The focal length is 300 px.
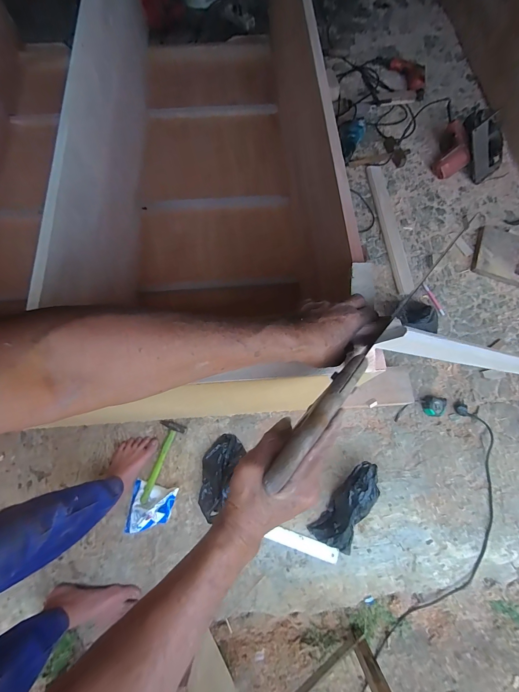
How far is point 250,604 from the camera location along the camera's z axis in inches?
34.43

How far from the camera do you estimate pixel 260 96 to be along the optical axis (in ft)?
4.71

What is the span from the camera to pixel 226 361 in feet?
0.94

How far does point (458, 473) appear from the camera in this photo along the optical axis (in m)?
0.94

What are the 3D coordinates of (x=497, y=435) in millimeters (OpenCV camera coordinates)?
(774, 292, 971)

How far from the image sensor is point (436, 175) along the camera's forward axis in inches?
51.24

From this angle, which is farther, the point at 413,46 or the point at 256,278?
the point at 413,46

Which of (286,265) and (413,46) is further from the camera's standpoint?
(413,46)

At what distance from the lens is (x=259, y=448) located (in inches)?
11.78

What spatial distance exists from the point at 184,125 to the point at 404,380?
1.41 meters

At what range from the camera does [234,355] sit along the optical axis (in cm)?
28.5

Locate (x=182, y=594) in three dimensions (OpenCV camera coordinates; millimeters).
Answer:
(-66, 214, 258)

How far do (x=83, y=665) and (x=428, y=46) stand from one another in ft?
7.95

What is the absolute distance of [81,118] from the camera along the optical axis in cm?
80.2

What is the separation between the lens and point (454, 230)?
4.020 feet

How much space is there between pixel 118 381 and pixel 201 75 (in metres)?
1.82

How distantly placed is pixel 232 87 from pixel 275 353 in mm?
1683

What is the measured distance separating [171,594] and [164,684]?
5.7 cm

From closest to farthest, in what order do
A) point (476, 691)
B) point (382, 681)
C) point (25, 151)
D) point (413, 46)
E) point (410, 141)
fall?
1. point (382, 681)
2. point (476, 691)
3. point (25, 151)
4. point (410, 141)
5. point (413, 46)

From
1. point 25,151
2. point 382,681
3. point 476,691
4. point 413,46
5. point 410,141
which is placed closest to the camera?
point 382,681

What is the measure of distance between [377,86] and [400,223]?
79.1 cm

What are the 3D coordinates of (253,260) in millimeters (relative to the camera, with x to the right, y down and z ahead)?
(-21, -306, 1069)

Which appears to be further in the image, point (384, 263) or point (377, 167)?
point (377, 167)
